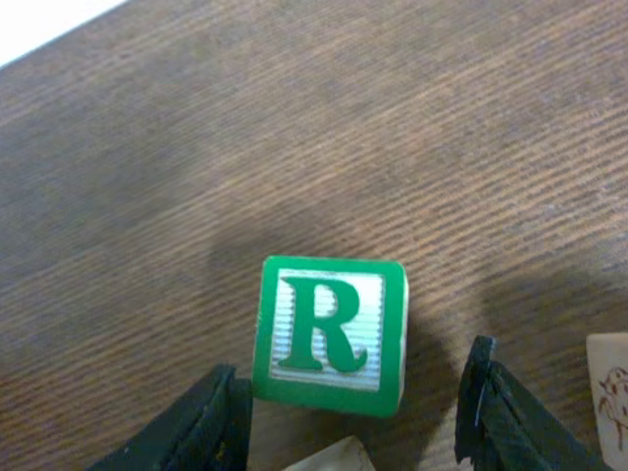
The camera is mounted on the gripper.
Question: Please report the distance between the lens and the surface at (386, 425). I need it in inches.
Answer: 4.3 inches.

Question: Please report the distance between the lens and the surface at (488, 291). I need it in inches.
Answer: 4.3 inches.

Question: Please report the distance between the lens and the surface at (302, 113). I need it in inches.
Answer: 5.3 inches.

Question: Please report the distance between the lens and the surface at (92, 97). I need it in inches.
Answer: 6.2 inches.

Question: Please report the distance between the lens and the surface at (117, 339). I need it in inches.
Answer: 5.2 inches.

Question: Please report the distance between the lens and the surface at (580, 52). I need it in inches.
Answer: 4.6 inches.

